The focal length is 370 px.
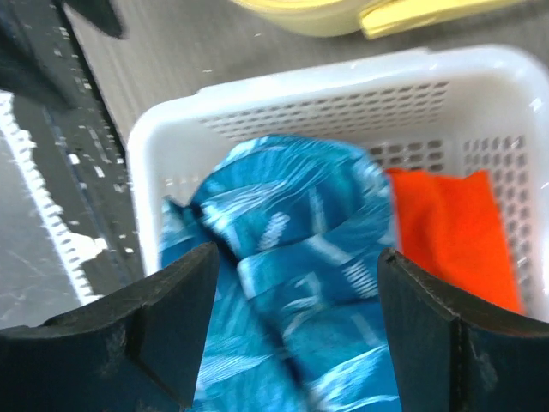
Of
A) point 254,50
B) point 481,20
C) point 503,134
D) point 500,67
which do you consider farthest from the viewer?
point 254,50

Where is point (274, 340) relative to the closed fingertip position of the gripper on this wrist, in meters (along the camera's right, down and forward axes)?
(-0.009, 0.054, 0.054)

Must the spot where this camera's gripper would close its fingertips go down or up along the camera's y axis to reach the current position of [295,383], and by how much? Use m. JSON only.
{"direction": "down", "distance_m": 0.079}

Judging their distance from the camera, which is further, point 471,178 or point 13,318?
point 13,318

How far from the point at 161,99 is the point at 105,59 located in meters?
0.074

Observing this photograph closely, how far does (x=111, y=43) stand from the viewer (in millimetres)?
379

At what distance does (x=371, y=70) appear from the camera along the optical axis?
0.208 metres

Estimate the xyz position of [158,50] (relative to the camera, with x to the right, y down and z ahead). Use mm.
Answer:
(-110, -149, 364)

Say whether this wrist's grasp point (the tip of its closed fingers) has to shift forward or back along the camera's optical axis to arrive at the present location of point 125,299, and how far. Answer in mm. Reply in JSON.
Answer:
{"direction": "back", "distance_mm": 57}

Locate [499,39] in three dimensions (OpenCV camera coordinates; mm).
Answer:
(172, -127, 270)

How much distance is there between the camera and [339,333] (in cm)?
19.3

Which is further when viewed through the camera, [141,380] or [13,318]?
[13,318]

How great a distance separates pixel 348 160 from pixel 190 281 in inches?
5.36

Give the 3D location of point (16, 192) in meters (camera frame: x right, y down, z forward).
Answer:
(-0.294, -0.015, 0.445)

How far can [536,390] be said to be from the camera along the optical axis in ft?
0.166

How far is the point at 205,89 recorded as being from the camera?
9.57 inches

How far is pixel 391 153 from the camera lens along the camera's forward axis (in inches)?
12.22

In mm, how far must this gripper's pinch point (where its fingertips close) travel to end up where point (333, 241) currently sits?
45

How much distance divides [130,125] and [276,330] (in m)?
0.277

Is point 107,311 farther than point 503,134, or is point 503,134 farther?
point 503,134

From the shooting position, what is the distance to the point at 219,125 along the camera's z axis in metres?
0.262

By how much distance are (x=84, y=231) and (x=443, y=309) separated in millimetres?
422

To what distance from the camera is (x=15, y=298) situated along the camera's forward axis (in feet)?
1.560

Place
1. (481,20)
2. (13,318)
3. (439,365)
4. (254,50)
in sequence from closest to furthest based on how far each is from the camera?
(439,365)
(481,20)
(254,50)
(13,318)

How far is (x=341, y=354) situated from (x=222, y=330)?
0.067 meters

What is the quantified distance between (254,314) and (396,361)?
103 millimetres

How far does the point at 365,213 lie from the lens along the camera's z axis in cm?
19.3
